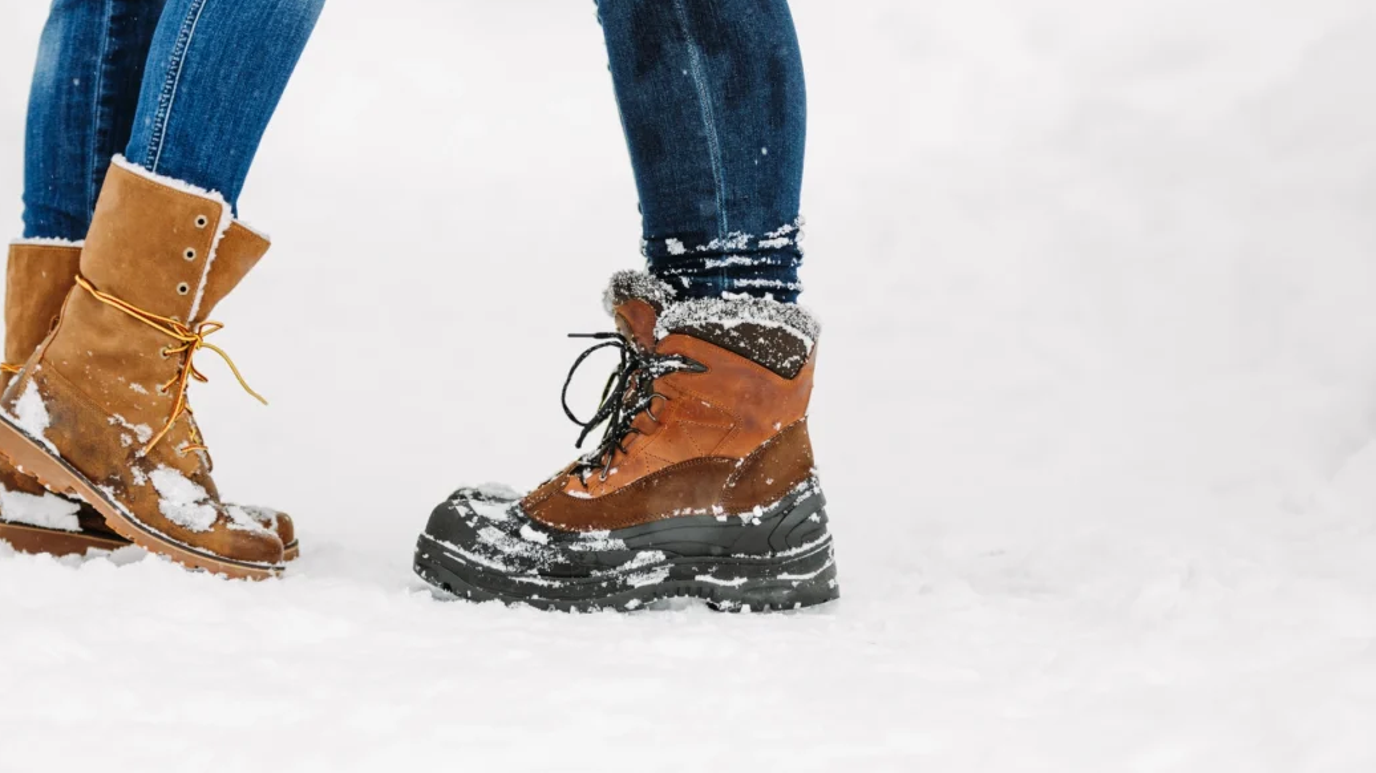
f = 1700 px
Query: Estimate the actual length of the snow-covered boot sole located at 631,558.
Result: 1.0 ft
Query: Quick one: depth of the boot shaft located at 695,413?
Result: 4.1 ft
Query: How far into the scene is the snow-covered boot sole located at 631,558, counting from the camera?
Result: 4.1 ft
